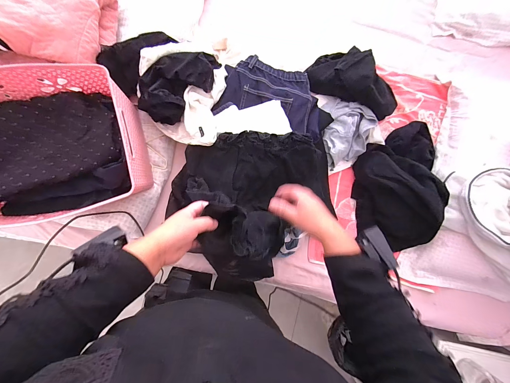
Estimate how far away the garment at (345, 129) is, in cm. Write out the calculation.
Edge pixels: (320, 95), (335, 172)
Real size ≈ 26.4 cm
Size in the image = √((335 − 320)² + (172 − 95)²) = 78 px
Focal length ≈ 240 px
Depth = focal length × real size / size in the image = 240 × 26.4 / 78 = 81.2 cm
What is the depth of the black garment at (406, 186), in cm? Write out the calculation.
Edge pixels: (402, 126), (401, 251)
Real size ≈ 40.1 cm
Size in the image = √((402 − 401)² + (251 − 126)²) = 125 px
Depth = focal length × real size / size in the image = 240 × 40.1 / 125 = 77.0 cm
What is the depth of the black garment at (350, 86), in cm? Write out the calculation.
Edge pixels: (305, 69), (396, 107)
Real size ≈ 32.6 cm
Size in the image = √((396 − 305)² + (107 − 69)²) = 99 px
Depth = focal length × real size / size in the image = 240 × 32.6 / 99 = 79.0 cm
